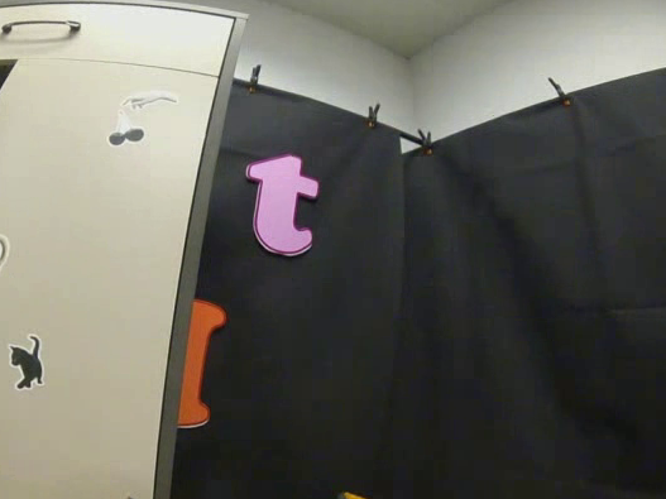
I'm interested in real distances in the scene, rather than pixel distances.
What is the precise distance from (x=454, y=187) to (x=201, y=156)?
89.9 centimetres

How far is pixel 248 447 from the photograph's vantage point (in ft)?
2.563

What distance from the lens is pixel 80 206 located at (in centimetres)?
33.3

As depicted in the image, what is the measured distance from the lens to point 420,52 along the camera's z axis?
2284mm

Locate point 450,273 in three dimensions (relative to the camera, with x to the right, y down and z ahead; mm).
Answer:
(322, 63, 1067)

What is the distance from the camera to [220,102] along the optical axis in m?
0.437

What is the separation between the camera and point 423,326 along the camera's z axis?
1069 mm

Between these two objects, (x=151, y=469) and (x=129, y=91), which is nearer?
(x=151, y=469)

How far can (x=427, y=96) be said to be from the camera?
83.42 inches

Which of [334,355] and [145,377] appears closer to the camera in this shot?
[145,377]

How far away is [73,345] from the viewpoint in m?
0.301

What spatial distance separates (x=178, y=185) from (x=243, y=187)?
56.7cm

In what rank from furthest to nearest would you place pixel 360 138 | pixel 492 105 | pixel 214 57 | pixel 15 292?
pixel 492 105 → pixel 360 138 → pixel 214 57 → pixel 15 292

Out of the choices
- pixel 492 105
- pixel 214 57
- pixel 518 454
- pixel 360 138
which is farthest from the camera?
pixel 492 105

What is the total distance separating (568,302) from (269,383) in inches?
27.75

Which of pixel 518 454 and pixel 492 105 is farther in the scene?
pixel 492 105

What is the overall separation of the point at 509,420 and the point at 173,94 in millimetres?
929

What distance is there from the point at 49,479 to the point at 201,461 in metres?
0.542

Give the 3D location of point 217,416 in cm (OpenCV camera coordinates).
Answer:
(-23.7, 40.4, 76.6)

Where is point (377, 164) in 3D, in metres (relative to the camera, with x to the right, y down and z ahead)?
(0.143, -0.294, 1.211)

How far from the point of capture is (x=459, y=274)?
3.427ft

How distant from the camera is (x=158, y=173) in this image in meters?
0.382

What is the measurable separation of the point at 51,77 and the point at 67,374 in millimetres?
385
